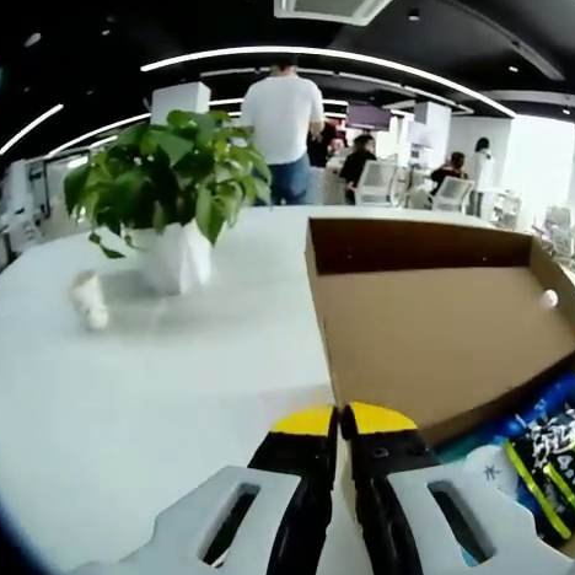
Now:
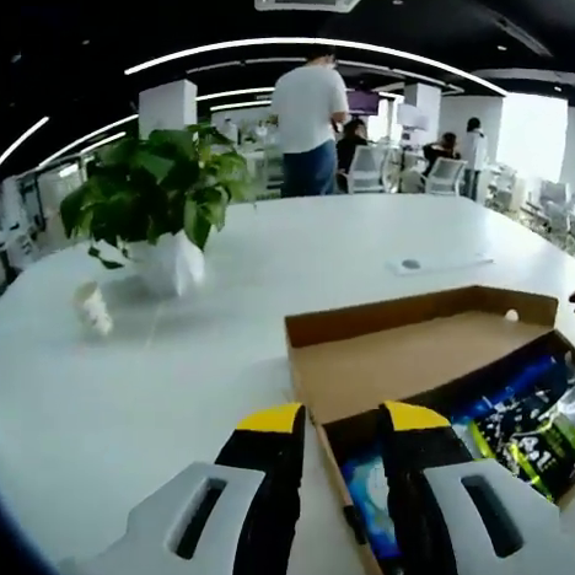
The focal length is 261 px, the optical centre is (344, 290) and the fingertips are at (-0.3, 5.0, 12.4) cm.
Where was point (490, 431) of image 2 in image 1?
[527, 451]
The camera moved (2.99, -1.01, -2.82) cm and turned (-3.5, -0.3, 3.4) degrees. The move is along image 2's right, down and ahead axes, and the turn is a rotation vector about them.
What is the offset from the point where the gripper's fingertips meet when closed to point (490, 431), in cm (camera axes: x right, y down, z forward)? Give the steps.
In image 1: (527, 451)
Lens distortion: too large to triangulate
Estimated depth: about 18.2 cm
Right of the camera: about 13.2 cm
Down from the camera: about 12.7 cm
Offset = (right, down, depth) - fingertips = (13.2, 12.7, 18.2) - (-0.3, 5.0, 12.4) = (13.5, 7.7, 5.8) cm
Between the fingers? no
